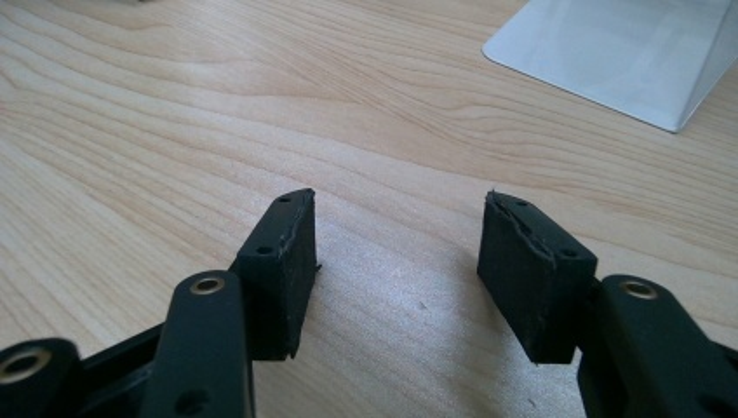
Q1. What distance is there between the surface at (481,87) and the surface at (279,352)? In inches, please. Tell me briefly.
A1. The 3D distance between the surface at (481,87) and the surface at (279,352) comes to 5.1in.

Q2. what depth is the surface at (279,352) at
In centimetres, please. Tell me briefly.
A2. The camera is separated from the surface at (279,352) by 7.2cm.

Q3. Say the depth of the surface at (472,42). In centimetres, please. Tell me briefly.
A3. The estimated depth of the surface at (472,42) from the camera is 17.5cm.

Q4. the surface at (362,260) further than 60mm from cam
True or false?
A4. true

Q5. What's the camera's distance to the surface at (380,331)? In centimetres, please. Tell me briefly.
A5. From the viewpoint of this photo, the surface at (380,331) is 9.8cm away.

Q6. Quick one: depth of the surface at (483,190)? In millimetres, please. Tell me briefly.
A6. Looking through the camera, the surface at (483,190) is about 125mm away.

